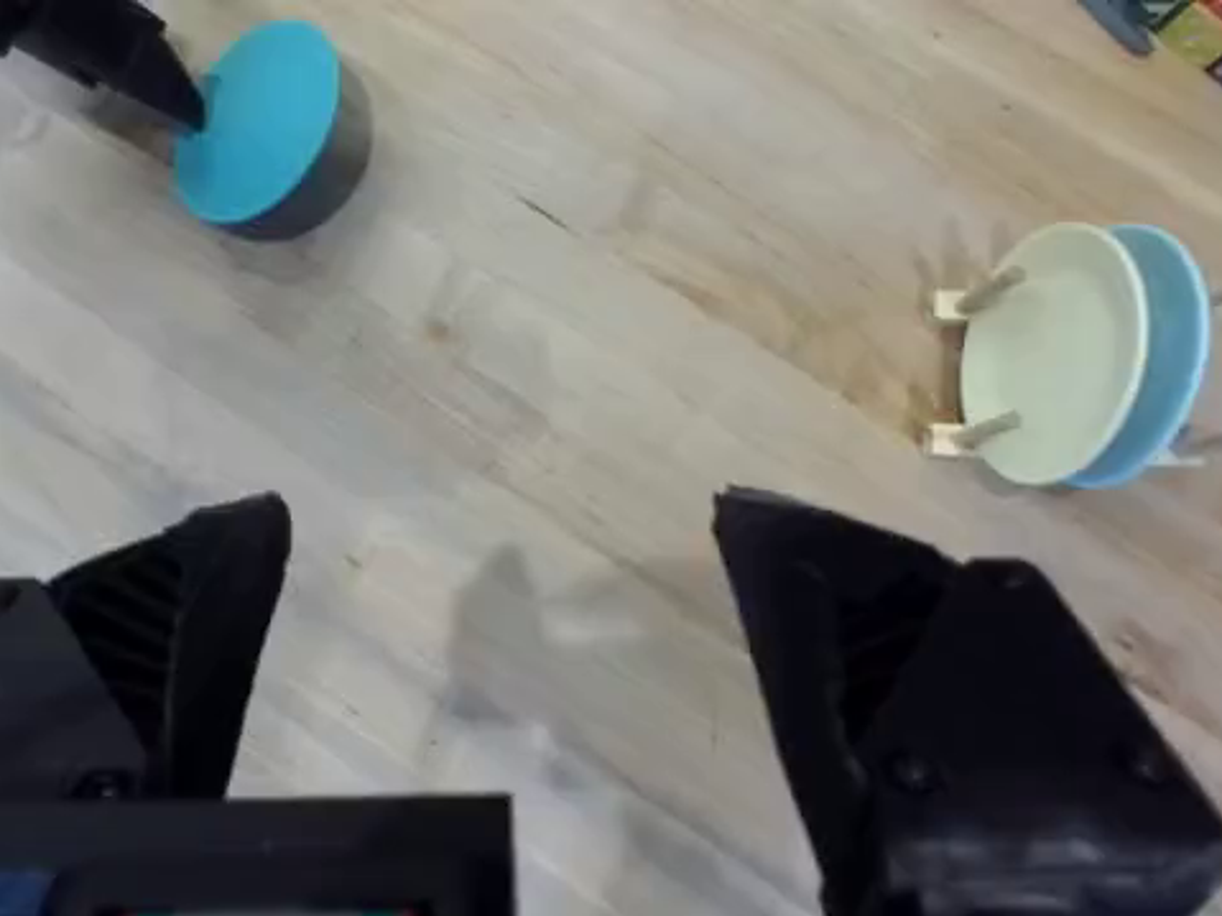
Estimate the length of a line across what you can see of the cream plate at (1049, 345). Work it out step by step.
Physical span ≈ 11.1 cm
Edge pixels: (1054, 225), (1054, 483)
Span in pixels = 483 - 225 = 258 px
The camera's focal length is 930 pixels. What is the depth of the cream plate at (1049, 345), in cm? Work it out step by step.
Depth = focal length * physical span / span in pixels = 930 * 11.1 / 258 = 40.0 cm
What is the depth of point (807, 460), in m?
0.478
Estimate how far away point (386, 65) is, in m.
0.516
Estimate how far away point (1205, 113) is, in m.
0.482
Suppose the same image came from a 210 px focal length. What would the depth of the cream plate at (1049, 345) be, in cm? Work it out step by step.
Depth = focal length * physical span / span in pixels = 210 * 11.1 / 258 = 9.0 cm
